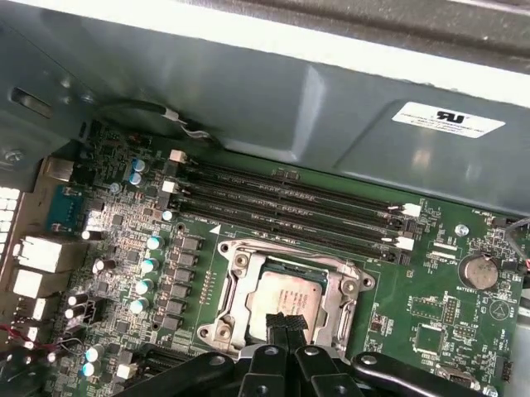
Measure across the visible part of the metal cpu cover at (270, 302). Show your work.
Physical span ≈ 8.3 cm
Opposite edges: (222, 292), (352, 320)
Span in the image = √((352 - 222)² + (320 - 292)²) = 133 px
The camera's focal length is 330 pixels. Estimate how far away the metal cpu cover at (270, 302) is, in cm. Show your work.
Distance = focal length × physical span / span in the image = 330 × 8.3 / 133 = 20.6 cm
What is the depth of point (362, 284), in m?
0.208
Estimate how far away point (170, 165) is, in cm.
20.4
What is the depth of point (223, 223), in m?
0.216
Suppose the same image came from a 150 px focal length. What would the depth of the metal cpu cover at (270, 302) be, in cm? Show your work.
Distance = focal length × physical span / span in the image = 150 × 8.3 / 133 = 9.4 cm
